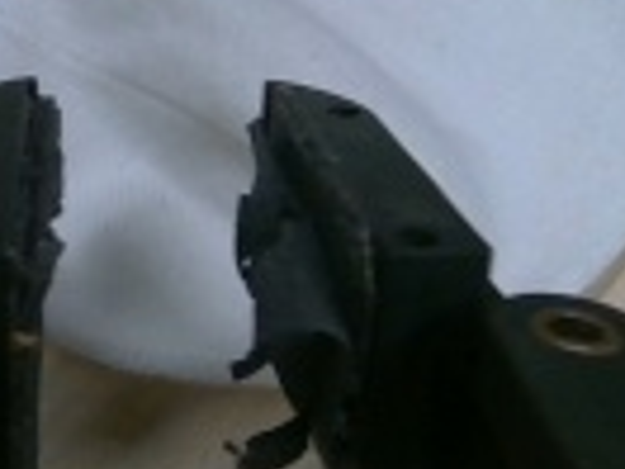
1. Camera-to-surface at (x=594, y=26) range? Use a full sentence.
Along the camera's viewing axis, the surface at (x=594, y=26) is 160 mm out.
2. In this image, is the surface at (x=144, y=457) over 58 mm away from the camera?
yes
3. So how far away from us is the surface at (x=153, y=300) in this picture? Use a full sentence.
Along the camera's viewing axis, the surface at (x=153, y=300) is 106 mm out.
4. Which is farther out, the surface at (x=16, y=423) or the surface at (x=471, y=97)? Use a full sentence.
Out of the surface at (x=16, y=423) and the surface at (x=471, y=97), the one further from the camera is the surface at (x=471, y=97).
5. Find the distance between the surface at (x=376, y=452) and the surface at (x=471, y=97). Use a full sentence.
The 3D distance between the surface at (x=376, y=452) and the surface at (x=471, y=97) comes to 78 mm.
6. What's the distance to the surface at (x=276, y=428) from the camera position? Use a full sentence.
The distance between the lens and the surface at (x=276, y=428) is 124 mm.
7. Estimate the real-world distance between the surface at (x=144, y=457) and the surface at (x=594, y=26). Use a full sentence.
A straight line from the surface at (x=144, y=457) to the surface at (x=594, y=26) would be 91 mm long.
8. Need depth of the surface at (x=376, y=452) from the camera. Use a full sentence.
The surface at (x=376, y=452) lies at roughly 82 mm from the camera.
